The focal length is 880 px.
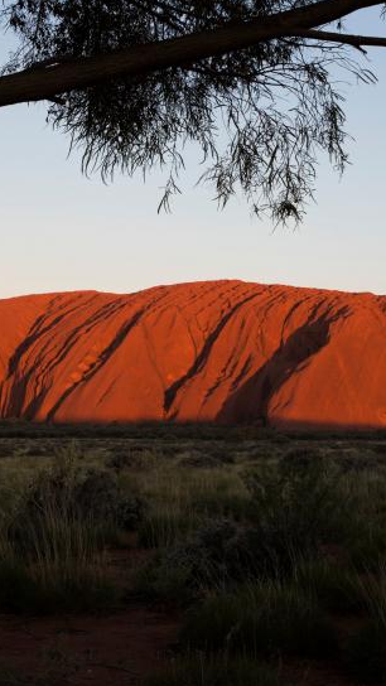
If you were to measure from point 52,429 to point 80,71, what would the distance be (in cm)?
5732

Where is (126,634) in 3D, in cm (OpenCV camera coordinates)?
(-37, 164, 495)

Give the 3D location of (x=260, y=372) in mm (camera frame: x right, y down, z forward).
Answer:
(5300, 2327, 68756)

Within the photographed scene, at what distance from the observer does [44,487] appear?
27.7 feet

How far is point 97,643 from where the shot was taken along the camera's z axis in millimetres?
4732

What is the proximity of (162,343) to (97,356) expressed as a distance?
6.02 meters

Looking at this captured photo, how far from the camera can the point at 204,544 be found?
6.12m

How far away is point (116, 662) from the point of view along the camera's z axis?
4323 mm

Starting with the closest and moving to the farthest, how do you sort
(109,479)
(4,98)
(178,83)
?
(4,98)
(178,83)
(109,479)

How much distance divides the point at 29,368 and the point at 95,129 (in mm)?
73234

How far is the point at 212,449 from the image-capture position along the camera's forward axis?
117 ft

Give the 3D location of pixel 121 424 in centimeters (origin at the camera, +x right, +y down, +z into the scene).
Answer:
(-541, 617, 6662)

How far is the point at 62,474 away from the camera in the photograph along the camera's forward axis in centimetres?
930

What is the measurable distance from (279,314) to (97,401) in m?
17.2

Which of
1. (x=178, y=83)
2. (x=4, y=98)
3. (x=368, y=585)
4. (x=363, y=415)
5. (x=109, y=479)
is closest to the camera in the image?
(x=4, y=98)

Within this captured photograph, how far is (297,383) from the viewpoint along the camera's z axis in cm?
6424

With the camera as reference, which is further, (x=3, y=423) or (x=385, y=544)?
(x=3, y=423)

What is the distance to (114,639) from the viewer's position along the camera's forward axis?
15.8ft

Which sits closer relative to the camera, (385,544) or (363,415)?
(385,544)

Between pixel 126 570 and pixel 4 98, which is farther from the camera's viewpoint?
pixel 126 570

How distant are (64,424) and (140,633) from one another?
64044 millimetres

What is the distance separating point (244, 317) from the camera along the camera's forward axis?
7543 centimetres

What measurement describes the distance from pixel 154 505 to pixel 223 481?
393 centimetres
